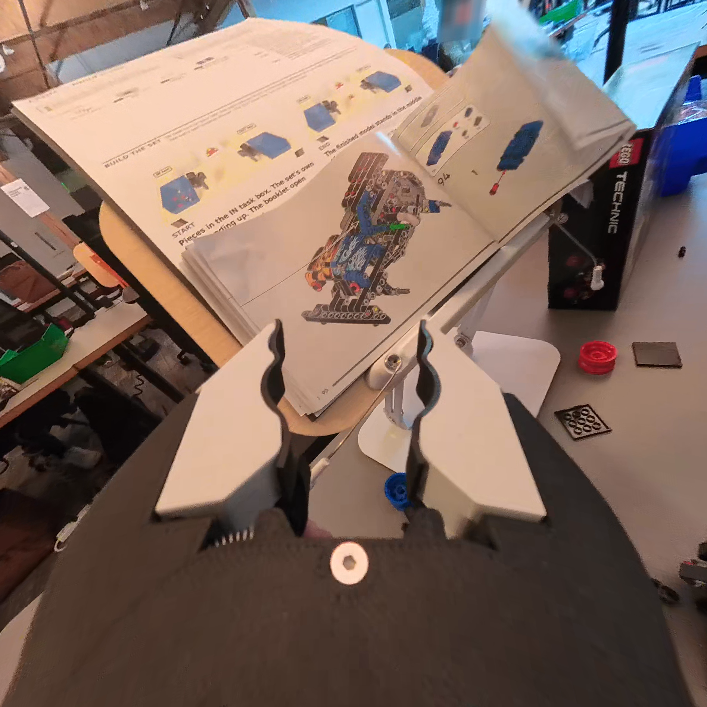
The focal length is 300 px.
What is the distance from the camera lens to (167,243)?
0.20 metres

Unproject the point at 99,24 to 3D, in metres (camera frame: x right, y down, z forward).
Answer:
(-3.671, -4.763, 4.341)

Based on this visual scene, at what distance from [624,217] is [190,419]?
0.41 meters

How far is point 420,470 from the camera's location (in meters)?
0.07

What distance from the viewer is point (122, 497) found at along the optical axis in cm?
6.2

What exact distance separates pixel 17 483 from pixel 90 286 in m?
2.71

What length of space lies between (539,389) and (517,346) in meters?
0.07

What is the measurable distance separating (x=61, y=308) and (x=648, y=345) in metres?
4.88

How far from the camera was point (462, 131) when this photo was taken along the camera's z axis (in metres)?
0.22

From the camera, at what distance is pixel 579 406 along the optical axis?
298mm

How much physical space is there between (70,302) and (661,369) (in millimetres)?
4970

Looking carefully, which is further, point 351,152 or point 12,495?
point 12,495

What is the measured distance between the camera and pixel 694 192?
456 millimetres

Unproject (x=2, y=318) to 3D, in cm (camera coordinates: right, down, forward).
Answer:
(-284.7, -28.7, 242.1)

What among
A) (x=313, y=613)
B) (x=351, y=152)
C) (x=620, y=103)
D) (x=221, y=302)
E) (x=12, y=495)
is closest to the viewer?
(x=313, y=613)

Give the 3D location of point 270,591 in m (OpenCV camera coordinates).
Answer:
(-0.013, 0.036, 0.046)

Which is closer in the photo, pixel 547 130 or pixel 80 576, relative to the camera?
pixel 80 576

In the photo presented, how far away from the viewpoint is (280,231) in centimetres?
19.4

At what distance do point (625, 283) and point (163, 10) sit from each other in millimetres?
7648

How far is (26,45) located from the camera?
4.06 meters

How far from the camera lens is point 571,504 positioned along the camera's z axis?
61mm

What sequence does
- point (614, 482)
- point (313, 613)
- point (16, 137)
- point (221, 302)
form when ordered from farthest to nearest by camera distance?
point (16, 137)
point (614, 482)
point (221, 302)
point (313, 613)

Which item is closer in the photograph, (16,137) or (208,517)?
(208,517)
